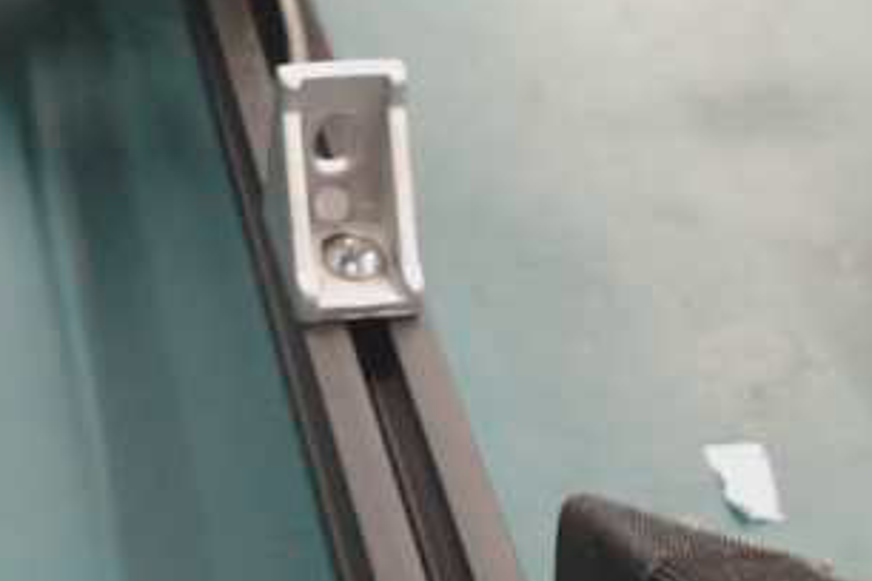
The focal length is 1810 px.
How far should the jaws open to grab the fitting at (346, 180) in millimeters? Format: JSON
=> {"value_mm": 20}
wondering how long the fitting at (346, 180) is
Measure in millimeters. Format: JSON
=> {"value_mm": 36}
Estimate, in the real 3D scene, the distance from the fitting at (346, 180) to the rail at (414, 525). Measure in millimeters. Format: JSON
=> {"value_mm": 58}
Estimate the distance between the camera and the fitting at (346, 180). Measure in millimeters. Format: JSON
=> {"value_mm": 260}
